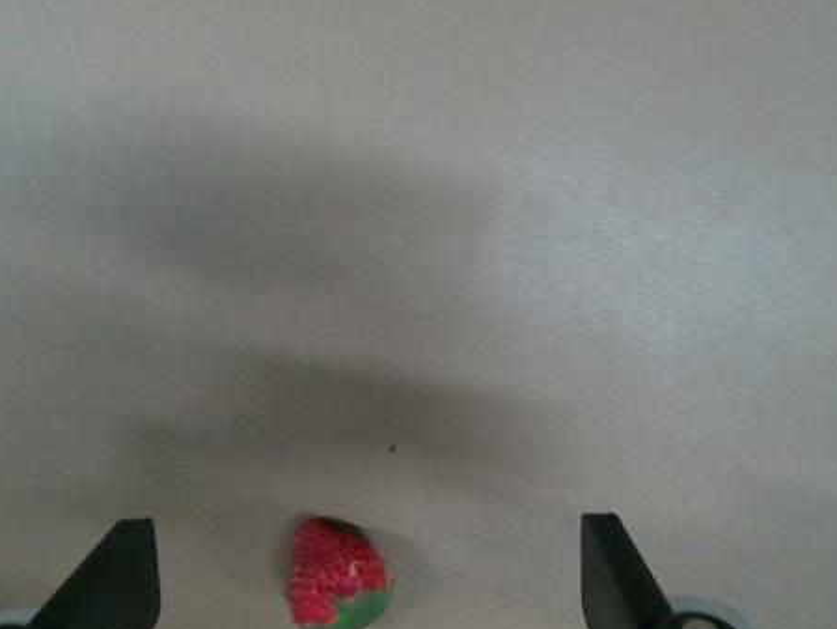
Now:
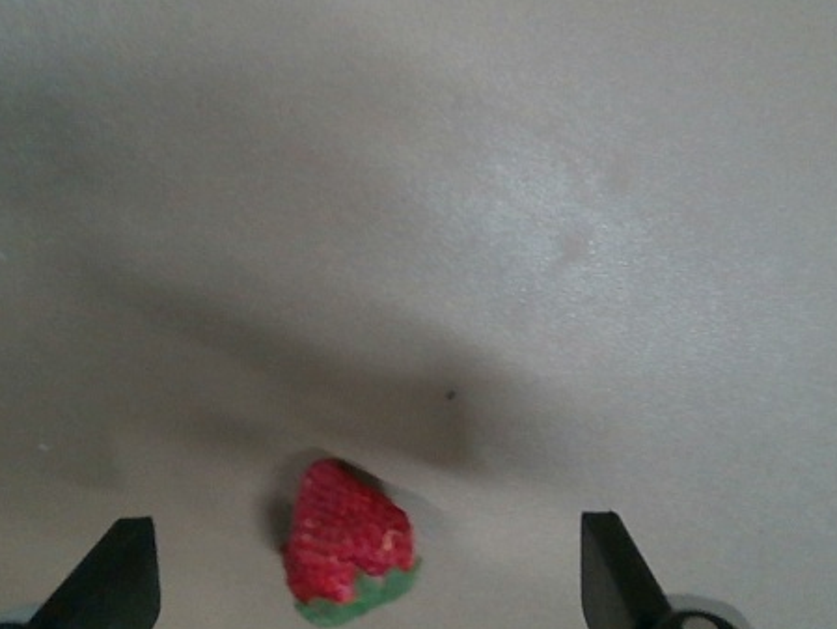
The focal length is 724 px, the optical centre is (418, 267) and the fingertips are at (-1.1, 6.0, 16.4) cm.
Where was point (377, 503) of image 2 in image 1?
[345, 543]
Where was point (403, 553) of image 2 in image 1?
[369, 577]
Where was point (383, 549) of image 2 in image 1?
[349, 576]
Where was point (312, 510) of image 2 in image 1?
[299, 558]
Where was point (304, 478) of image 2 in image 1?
[293, 535]
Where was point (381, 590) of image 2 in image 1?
[355, 609]
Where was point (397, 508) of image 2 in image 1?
[368, 545]
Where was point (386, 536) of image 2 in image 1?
[351, 566]
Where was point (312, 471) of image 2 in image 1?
[299, 529]
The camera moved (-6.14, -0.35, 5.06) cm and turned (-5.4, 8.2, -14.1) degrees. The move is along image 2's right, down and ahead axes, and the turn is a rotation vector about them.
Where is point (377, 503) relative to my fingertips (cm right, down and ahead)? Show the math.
Same point in image 1: (345, 543)
Lens distortion: small
With the camera's turn undone = (345, 543) rotated by (5.4, -8.2, 14.1) degrees = (185, 437)
Parallax in x = 185 − 377 = -192 px
Pixels from centre = 185 − 418 = -233 px
Depth = (focal length × move right − pixels from centre × move ahead) ÷ parallax = (724 × (-6.14) − (-233) × 5.06) ÷ (-192) = (-4445.36 − (-1178.98)) ÷ (-192) = -3266.38 ÷ (-192) = 17.0 cm
Right of the camera = (x − centre x) × depth ÷ focal length = (377 − 418) × 17.0 ÷ 724 = -1.0 cm
Down from the camera = (y − centre y) × depth ÷ focal length = (503 − 267) × 17.0 ÷ 724 = 5.5 cm
From the fingertips = (right, down, depth) − fingertips = (-1.0, 5.5, 17.0) − (-1.1, 6.0, 16.4) = (0.1, -0.5, 0.6) cm
If I closed now, would that point be between the fingertips? maybe
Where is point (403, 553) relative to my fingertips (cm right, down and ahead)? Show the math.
Same point in image 1: (369, 577)
Lens distortion: small
With the camera's turn undone = (369, 577) rotated by (5.4, -8.2, 14.1) degrees = (202, 473)
Parallax in x = 202 − 403 = -201 px
Pixels from centre = 202 − 418 = -216 px
Depth = (focal length × move right − pixels from centre × move ahead) ÷ parallax = (724 × (-6.14) − (-216) × 5.06) ÷ (-201) = (-4445.36 − (-1092.96)) ÷ (-201) = -3352.4 ÷ (-201) = 16.7 cm
Right of the camera = (x − centre x) × depth ÷ focal length = (403 − 418) × 16.7 ÷ 724 = -0.3 cm
Down from the camera = (y − centre y) × depth ÷ focal length = (553 − 267) × 16.7 ÷ 724 = 6.6 cm
From the fingertips = (right, down, depth) − fingertips = (-0.3, 6.6, 16.7) − (-1.1, 6.0, 16.4) = (0.8, 0.6, 0.3) cm
If I closed now, would that point be between the fingertips? yes
